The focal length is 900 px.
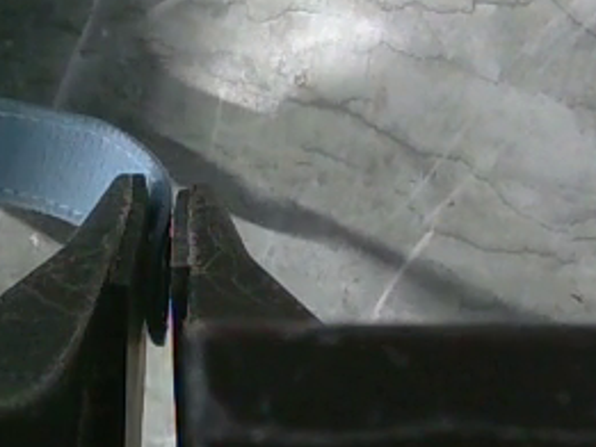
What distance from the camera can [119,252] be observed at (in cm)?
11.0

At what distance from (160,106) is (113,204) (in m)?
0.040

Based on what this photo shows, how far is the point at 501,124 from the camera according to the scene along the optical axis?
0.440 feet

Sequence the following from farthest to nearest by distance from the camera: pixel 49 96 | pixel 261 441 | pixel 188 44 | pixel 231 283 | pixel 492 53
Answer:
pixel 49 96 → pixel 188 44 → pixel 492 53 → pixel 231 283 → pixel 261 441

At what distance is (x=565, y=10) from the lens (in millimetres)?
123

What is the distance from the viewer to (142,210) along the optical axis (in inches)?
5.14

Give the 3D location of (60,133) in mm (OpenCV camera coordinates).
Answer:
(-45, -17, 166)

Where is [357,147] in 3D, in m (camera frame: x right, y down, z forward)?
(0.010, -0.013, 0.148)

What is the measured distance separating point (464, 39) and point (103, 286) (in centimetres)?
6.6

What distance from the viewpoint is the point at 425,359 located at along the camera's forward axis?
35mm

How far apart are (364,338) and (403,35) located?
0.352 ft

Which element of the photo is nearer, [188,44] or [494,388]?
[494,388]

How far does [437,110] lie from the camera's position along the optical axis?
0.138m

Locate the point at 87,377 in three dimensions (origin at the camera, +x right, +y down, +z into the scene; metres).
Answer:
(-0.017, 0.012, 0.073)

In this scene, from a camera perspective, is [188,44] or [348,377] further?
[188,44]

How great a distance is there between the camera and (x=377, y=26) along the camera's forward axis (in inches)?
5.44

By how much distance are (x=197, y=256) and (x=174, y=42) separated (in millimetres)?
63

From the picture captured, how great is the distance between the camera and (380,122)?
0.144 meters

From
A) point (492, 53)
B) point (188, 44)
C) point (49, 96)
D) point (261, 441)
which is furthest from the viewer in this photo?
point (49, 96)

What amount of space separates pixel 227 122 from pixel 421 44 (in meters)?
0.040

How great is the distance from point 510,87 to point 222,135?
54 mm

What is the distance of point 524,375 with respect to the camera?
0.115ft

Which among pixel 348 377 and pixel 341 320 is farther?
pixel 341 320
